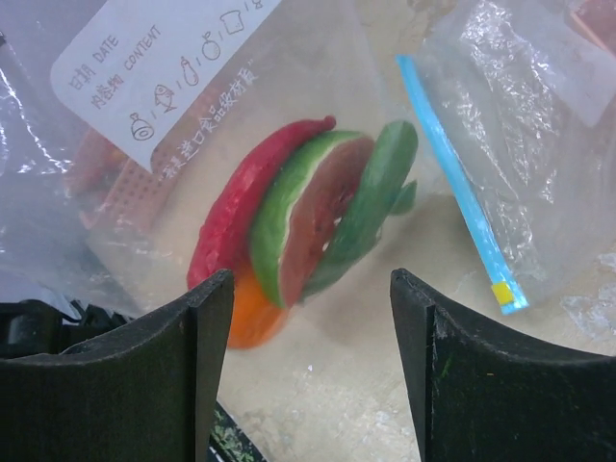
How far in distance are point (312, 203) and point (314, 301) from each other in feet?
0.557

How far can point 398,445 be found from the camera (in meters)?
0.291

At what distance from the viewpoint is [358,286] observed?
13.89 inches

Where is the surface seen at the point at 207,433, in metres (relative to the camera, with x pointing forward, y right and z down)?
(0.112, -0.032, 0.059)

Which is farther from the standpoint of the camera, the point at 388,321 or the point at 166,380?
the point at 388,321

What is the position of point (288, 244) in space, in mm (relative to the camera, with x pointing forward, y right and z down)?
(227, -16, 5)

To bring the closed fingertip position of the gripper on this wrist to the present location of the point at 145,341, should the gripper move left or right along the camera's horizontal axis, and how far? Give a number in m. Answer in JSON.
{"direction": "left", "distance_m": 0.034}

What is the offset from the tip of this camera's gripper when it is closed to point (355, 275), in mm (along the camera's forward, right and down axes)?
(208, 40, 22)

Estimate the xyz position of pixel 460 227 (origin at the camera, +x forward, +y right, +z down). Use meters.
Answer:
(0.313, 0.121, -0.007)

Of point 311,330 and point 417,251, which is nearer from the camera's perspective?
point 417,251

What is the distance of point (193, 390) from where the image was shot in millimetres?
99

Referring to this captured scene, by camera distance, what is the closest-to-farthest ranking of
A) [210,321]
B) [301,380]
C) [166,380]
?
1. [166,380]
2. [210,321]
3. [301,380]

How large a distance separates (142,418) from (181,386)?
0.020 meters

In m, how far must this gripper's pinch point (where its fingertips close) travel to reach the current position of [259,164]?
0.107

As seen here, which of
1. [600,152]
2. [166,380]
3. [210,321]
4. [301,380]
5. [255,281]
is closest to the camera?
[166,380]

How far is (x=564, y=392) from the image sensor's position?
49 millimetres

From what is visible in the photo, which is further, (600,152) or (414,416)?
(600,152)

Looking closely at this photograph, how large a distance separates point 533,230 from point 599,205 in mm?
45

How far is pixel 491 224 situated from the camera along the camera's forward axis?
27.1 centimetres

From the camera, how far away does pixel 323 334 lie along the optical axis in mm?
360

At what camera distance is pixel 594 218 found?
0.260 metres

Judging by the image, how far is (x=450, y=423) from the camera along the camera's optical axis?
84 millimetres

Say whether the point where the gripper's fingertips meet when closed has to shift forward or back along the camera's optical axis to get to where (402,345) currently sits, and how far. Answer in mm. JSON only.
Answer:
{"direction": "back", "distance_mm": 18}

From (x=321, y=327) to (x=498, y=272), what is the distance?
6.74 inches

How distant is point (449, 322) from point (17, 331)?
0.534 metres

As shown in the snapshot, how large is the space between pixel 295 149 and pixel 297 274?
0.079 m

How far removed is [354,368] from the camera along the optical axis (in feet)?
1.088
